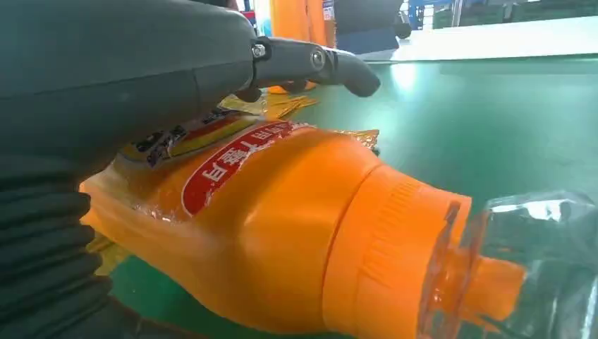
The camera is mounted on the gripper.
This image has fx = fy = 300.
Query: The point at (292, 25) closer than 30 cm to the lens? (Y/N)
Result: N
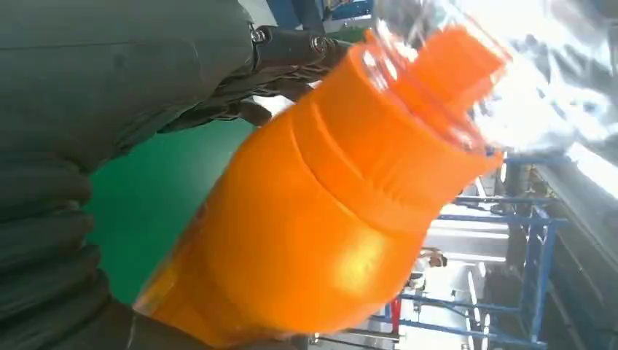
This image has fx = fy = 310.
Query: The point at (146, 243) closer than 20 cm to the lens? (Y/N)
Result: N
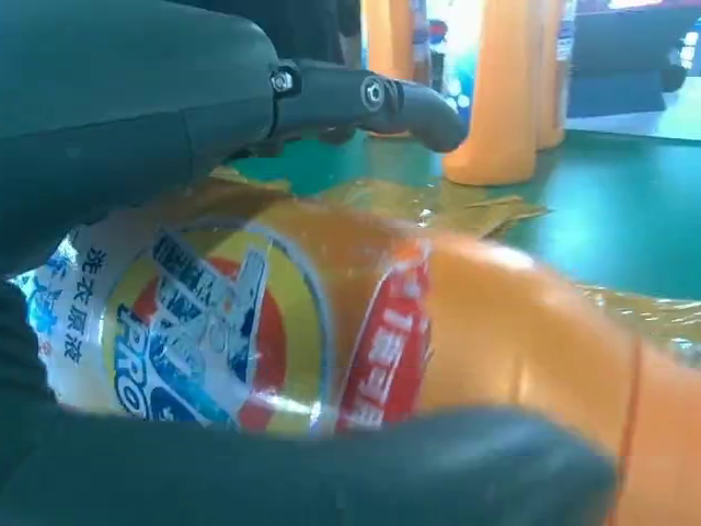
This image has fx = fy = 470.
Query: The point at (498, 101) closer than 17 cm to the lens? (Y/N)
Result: N
